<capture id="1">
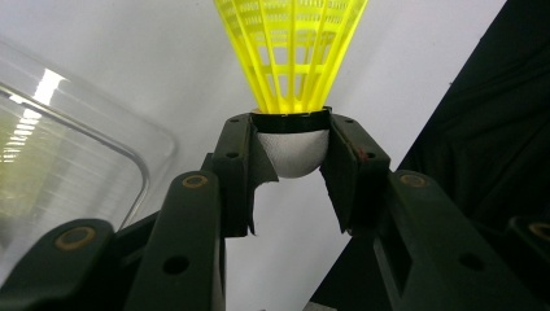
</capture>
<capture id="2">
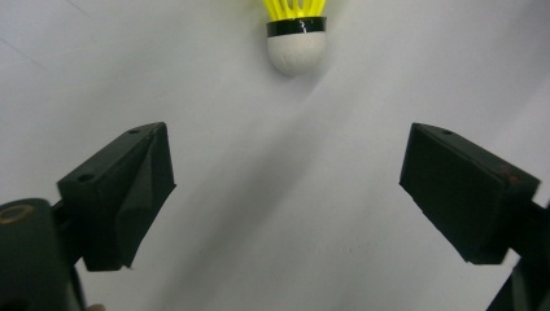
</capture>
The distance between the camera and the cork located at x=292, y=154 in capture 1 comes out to 9.5 centimeters.
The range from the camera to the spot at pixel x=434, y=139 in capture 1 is 28.7 centimeters.
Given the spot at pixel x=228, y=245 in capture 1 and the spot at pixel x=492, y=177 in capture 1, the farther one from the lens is the spot at pixel x=492, y=177 in capture 1.
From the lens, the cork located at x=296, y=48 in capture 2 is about 12.1 centimeters away.
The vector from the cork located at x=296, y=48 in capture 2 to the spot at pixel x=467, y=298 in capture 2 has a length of 18.3 centimeters.
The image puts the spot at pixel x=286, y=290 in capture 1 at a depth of 20.4 centimeters.
